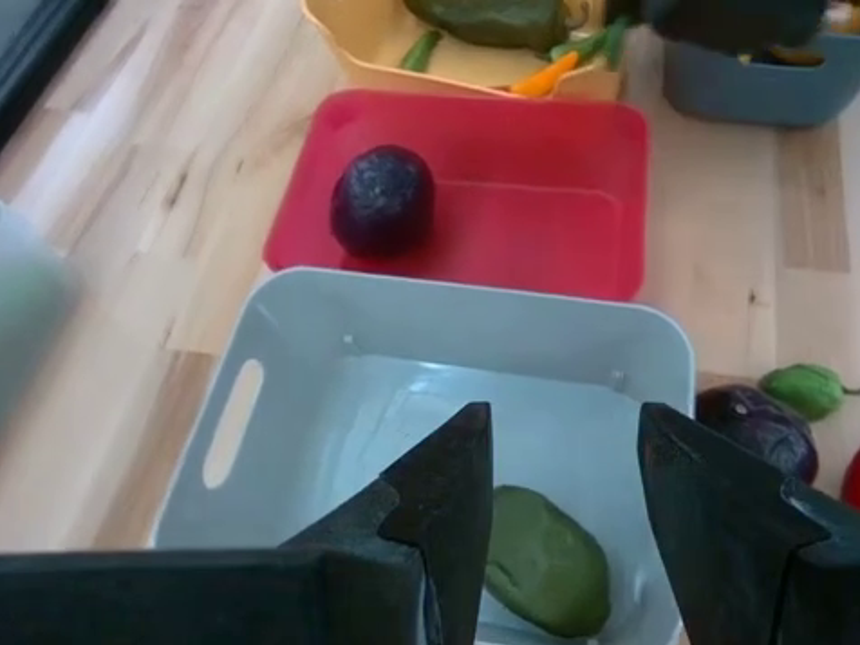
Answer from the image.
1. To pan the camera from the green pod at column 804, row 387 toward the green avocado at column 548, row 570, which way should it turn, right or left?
Left.
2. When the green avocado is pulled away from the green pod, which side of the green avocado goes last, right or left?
Right.
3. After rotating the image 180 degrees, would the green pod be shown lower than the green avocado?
Yes.
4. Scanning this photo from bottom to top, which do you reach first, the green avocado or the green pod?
The green avocado.
